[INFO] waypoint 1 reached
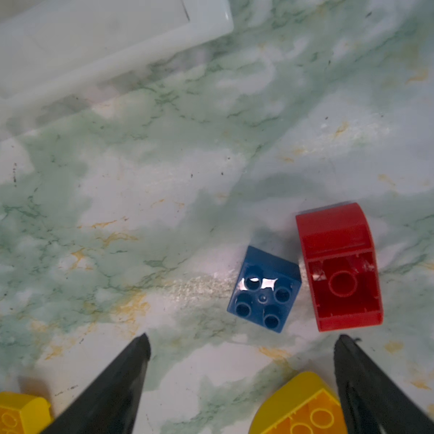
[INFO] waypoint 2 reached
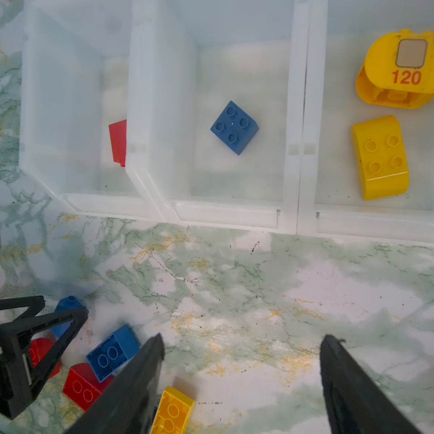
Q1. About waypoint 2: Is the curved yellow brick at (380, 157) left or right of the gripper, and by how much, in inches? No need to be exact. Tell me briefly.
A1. Around 5in right.

